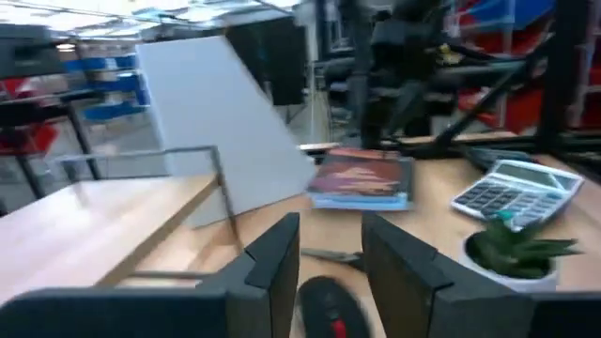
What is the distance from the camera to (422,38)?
0.410 meters

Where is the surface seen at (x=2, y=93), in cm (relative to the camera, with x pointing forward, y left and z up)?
(196.2, 195.8, 51.3)

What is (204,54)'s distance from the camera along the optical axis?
50.5 centimetres

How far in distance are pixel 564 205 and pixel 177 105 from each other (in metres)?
0.601

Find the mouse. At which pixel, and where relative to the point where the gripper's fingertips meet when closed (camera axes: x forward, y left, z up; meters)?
(323, 305), offset (0.179, -0.009, -0.108)

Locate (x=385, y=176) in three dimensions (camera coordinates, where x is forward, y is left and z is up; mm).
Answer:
(556, -150, -9)

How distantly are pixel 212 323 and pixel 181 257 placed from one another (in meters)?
0.470

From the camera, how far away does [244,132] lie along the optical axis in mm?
543

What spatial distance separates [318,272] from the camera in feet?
1.266

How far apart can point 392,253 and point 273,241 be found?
31mm

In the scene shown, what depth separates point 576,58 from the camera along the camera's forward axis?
573 millimetres

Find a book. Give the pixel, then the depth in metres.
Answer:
[362,178], 0.559 metres

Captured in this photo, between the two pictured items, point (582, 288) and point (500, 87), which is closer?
point (582, 288)

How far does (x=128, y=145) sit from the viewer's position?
3.712 meters

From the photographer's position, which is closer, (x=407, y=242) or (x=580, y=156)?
(x=407, y=242)

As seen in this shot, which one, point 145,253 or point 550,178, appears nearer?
point 145,253

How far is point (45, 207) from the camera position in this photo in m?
0.318

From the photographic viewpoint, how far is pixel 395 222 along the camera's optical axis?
0.471 meters

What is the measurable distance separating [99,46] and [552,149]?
12.923 ft
